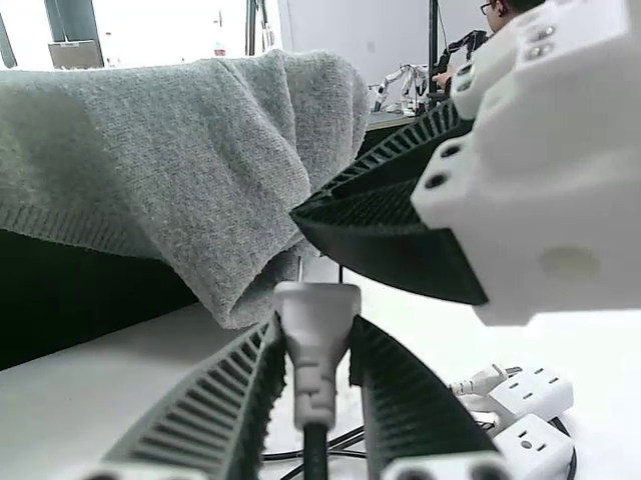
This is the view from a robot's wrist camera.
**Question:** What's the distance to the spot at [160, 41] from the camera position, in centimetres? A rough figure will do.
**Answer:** about 242 cm

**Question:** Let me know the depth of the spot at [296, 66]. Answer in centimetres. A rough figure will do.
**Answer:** about 39 cm

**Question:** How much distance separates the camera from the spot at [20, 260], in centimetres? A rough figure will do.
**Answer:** about 38 cm

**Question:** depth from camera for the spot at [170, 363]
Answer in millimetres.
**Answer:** about 339 mm

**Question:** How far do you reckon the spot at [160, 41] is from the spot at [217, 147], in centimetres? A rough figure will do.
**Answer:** about 241 cm

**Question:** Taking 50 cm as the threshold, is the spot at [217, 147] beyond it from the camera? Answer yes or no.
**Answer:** no

